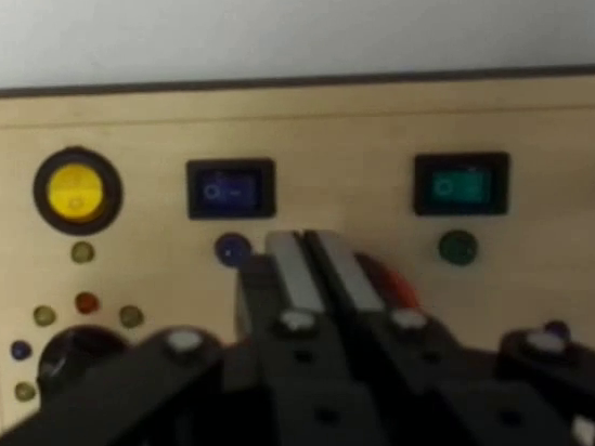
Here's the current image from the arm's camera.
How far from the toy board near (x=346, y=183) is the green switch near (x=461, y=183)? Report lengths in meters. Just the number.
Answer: 0.026
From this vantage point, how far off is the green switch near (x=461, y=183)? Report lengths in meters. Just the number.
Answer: 0.193
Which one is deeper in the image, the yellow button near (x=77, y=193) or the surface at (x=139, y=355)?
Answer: yellow button near (x=77, y=193)
